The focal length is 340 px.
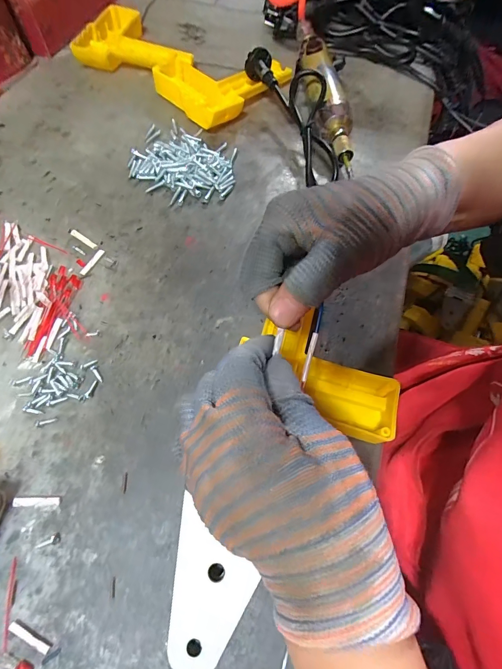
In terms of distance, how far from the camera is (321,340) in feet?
0.914

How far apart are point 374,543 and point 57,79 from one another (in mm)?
574

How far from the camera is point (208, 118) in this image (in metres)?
0.372

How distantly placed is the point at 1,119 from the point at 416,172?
1.511 ft

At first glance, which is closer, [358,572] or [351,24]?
[358,572]

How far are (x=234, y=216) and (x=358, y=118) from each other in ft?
0.697

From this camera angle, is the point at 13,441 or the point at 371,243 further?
the point at 13,441

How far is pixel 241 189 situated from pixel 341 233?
0.207 meters

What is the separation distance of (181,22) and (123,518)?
632 millimetres

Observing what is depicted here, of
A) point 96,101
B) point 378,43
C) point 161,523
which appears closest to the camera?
point 161,523

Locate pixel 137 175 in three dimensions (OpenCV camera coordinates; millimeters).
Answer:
(-119, -165, 354)

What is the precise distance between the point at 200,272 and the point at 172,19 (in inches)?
17.40

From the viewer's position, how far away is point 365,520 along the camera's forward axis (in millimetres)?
133

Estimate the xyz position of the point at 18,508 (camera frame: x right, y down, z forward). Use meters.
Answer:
(-0.152, 0.114, 0.218)

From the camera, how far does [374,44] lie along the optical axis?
0.454 meters

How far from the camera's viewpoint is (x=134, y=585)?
0.200 meters

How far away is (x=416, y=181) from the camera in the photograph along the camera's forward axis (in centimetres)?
19.3

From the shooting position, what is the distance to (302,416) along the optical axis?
162 mm

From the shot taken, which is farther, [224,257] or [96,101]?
[96,101]

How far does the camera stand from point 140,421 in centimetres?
24.6

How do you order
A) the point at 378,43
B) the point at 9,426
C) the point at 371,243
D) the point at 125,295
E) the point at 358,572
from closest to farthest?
the point at 358,572 → the point at 371,243 → the point at 9,426 → the point at 125,295 → the point at 378,43

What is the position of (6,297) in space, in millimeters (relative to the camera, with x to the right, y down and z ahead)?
(-208, -32, 286)

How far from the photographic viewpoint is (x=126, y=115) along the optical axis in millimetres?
389
